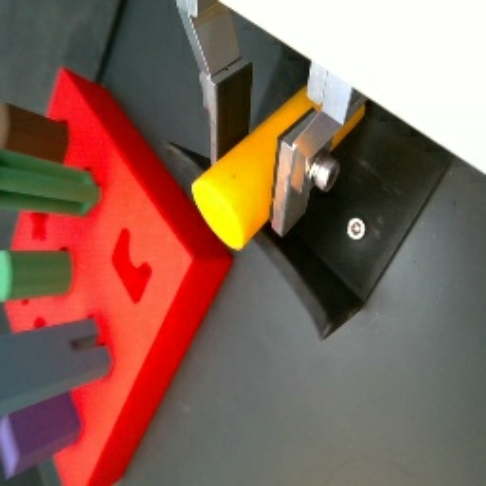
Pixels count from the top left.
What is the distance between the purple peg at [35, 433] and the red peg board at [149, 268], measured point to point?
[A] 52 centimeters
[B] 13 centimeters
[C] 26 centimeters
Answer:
[B]
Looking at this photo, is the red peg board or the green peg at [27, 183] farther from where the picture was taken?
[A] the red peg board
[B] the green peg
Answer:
[A]
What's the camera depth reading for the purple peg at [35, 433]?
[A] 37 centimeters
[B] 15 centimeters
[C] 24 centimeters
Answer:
[C]
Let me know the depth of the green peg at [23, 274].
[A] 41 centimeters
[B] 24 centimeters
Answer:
[B]
